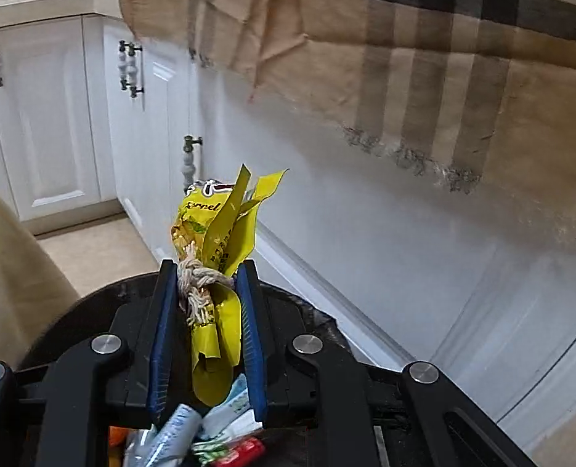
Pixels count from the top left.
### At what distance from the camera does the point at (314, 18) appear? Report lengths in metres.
0.26 metres

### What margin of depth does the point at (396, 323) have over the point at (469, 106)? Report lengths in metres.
0.17 metres

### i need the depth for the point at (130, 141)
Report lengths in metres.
0.91 metres

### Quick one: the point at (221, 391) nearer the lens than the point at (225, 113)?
yes

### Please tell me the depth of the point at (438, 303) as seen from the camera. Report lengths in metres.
0.33 metres

